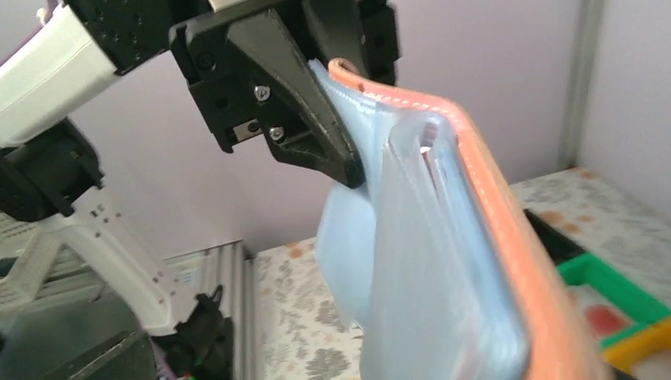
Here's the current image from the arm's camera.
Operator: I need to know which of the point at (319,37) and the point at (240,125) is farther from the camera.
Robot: The point at (240,125)
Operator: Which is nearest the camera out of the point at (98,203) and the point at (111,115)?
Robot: The point at (98,203)
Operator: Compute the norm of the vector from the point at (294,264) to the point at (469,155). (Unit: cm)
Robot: Approximately 72.4 cm
